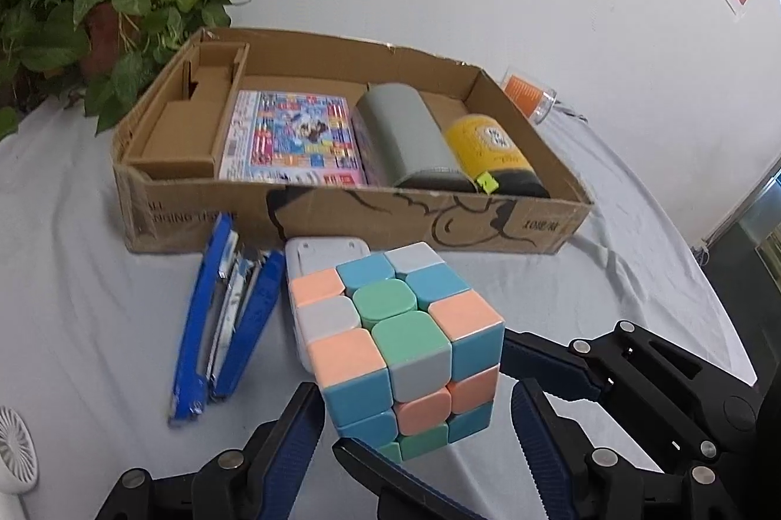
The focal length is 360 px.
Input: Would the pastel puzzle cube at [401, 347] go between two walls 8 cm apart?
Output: yes
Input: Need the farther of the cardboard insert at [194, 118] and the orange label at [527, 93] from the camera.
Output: the orange label
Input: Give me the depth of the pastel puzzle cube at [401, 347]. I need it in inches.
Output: 4.1 in
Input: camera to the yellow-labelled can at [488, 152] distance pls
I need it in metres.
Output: 0.310 m
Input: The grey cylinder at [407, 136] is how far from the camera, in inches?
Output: 11.4 in
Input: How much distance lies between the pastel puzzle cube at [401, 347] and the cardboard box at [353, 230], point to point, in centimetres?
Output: 18.3 cm
